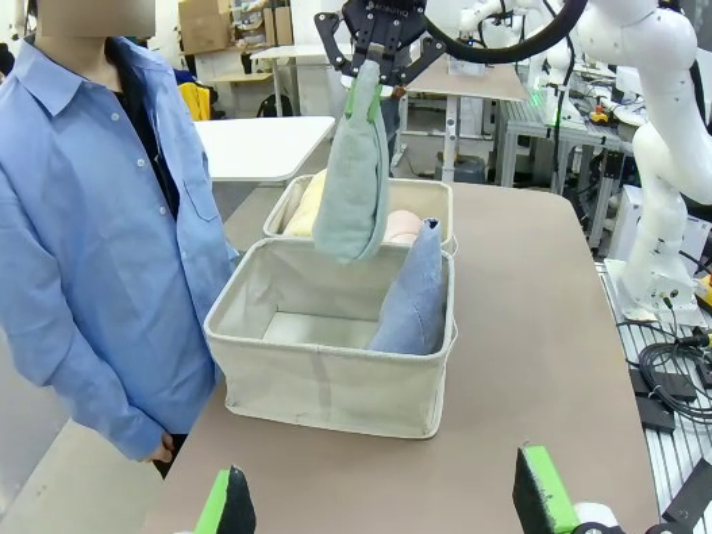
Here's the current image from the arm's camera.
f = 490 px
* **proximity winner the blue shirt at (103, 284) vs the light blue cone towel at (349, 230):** The light blue cone towel.
